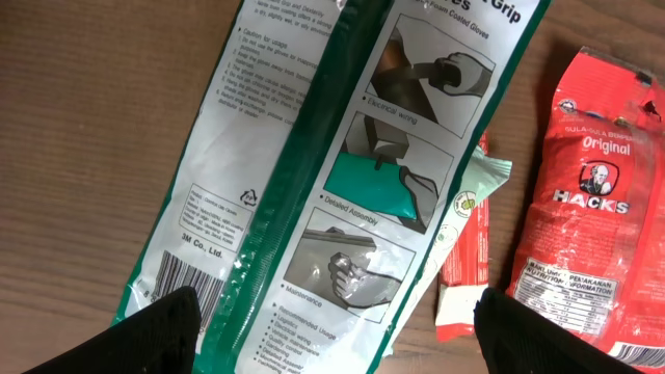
Moving straight along its axis, the tool tip reaches the level of the bag seen at (x=414, y=51) after 0.087 meters.
The forward distance from the fingertips along the gripper's axis to the barcode seen at (x=179, y=274) is 0.056 meters.
To be in line with the barcode seen at (x=179, y=274), the fingertips should slide 0.074 meters to the left.
